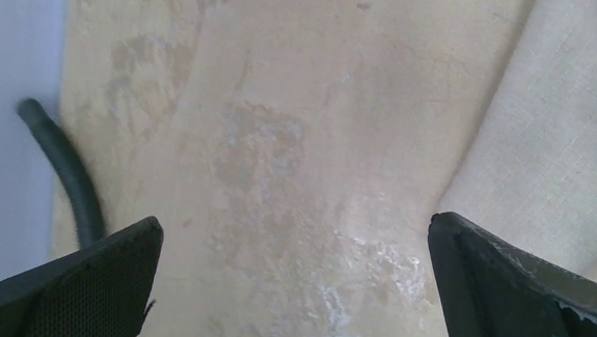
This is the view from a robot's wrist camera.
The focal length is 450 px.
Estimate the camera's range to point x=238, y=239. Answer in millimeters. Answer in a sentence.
The range from the camera to point x=238, y=239 is 381mm.

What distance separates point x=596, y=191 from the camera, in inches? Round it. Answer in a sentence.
The z-distance from the camera to point x=596, y=191 is 9in.

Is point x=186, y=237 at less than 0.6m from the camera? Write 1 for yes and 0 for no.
1

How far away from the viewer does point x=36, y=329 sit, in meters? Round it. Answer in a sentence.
Relative to the camera, point x=36, y=329 sits at a depth of 0.09m.

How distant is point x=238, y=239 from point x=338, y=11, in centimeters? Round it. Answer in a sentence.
Point x=338, y=11 and point x=238, y=239 sit about 20cm from each other.

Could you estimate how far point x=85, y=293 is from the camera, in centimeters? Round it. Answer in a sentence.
Relative to the camera, point x=85, y=293 sits at a depth of 10cm.

